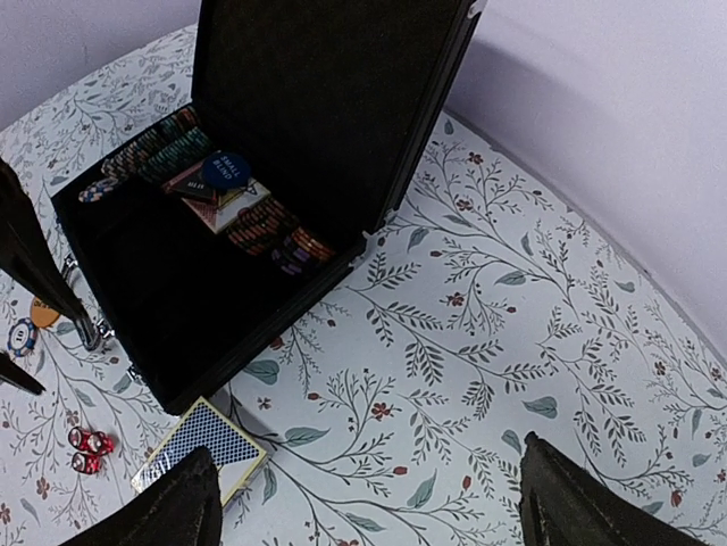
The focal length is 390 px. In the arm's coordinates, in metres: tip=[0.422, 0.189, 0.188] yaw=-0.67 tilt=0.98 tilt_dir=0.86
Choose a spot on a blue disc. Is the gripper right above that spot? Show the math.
Blue disc: pixel (225, 170)
Where the gripper would land: (356, 477)
Error right in the picture ~ -0.124 m
Error up in the picture ~ 0.256 m
Picture right, in the arm's axes = (cos(yaw), sin(yaw)) = (cos(-0.67), sin(-0.67)) = (0.784, -0.621)
Picture up, in the arm's axes = (-sin(yaw), cos(yaw)) = (0.621, 0.784)
Move = error right * picture right + error up * picture up = -0.124 * (0.784, -0.621) + 0.256 * (0.621, 0.784) = (0.062, 0.278) m
Target = tip + move = (0.422, 0.189) + (0.062, 0.278) = (0.484, 0.467) m
Length of the move = sqrt(0.062**2 + 0.278**2) = 0.285 m
Lined up (within 0.02 m)? 0.285 >= 0.02, so no
